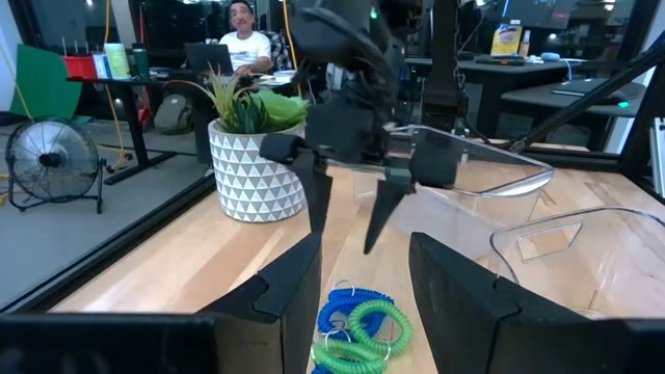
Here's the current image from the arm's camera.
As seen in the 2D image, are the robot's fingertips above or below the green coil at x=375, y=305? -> The robot's fingertips appear above the green coil at x=375, y=305 in the 2D image.
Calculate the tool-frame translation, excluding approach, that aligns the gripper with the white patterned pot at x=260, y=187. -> Shift 11.0 centimetres to the left and 9.1 centimetres down.
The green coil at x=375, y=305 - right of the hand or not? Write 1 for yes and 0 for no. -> 1
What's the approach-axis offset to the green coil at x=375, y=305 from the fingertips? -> Around 14.8 centimetres to go.
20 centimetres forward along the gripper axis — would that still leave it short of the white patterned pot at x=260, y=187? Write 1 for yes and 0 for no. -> 1
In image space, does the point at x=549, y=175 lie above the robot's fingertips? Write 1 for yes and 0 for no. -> 1.
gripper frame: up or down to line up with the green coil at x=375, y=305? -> To aim directly at the green coil at x=375, y=305, the end effector must shift, in its own frame, down.
